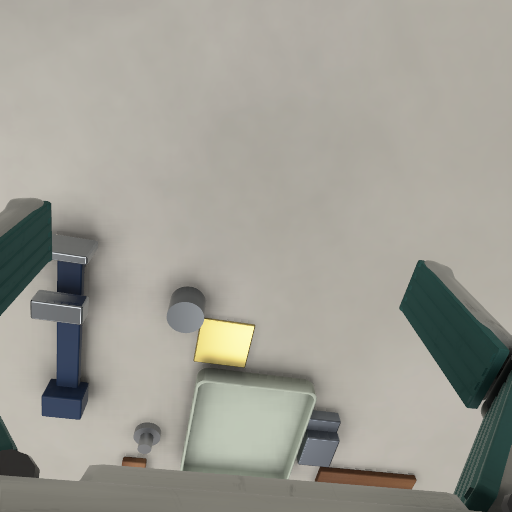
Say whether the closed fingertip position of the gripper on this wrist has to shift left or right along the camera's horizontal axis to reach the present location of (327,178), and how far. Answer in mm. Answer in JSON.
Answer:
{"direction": "right", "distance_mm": 64}

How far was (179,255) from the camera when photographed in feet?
1.21

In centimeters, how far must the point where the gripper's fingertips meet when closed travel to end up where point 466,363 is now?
8.9

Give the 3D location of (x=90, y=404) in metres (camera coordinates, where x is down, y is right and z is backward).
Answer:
(0.152, -0.169, -0.437)

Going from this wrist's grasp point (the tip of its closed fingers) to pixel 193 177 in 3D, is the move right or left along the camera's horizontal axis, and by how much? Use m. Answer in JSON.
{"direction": "left", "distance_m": 0.043}

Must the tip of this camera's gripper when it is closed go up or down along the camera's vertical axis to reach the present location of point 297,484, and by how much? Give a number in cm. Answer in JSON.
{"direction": "down", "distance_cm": 3.1}

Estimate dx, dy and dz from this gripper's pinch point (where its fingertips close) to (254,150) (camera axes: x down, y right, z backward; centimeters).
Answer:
(-8.3, 0.5, -16.0)

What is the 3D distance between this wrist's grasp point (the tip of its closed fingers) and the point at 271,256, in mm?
203

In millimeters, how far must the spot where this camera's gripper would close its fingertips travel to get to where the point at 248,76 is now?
189

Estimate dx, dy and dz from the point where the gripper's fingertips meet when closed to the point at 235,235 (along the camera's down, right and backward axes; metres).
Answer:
(-0.018, -0.011, -0.191)

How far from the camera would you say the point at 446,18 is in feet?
0.98

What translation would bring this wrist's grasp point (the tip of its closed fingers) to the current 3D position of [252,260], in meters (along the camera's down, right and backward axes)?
(0.003, 0.003, -0.202)

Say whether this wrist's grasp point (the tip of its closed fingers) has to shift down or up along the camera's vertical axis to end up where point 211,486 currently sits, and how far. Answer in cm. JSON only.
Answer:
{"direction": "down", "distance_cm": 2.9}

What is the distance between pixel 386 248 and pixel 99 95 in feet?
0.86

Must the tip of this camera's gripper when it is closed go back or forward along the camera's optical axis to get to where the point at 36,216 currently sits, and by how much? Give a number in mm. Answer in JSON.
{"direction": "back", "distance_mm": 26}

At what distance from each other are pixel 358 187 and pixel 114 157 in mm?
195

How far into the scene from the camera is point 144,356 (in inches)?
16.30

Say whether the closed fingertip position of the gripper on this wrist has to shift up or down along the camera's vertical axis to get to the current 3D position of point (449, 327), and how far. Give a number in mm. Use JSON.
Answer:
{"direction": "down", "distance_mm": 24}

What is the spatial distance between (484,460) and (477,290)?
1.162 feet

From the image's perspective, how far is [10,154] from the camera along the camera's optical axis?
32.3 cm
